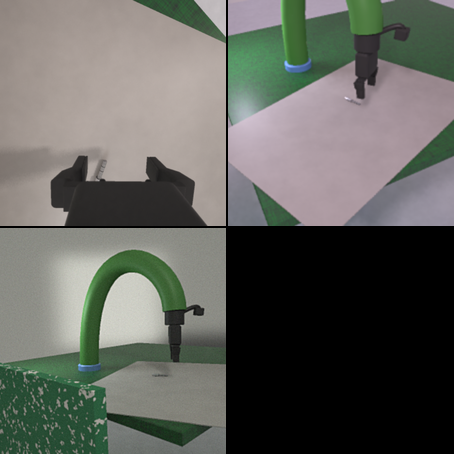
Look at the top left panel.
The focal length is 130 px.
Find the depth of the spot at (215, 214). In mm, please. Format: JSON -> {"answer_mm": 252}
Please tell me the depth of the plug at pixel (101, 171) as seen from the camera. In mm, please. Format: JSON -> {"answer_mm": 202}
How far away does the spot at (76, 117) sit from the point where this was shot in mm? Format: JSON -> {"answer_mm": 194}
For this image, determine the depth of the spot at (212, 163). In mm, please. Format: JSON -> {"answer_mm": 235}
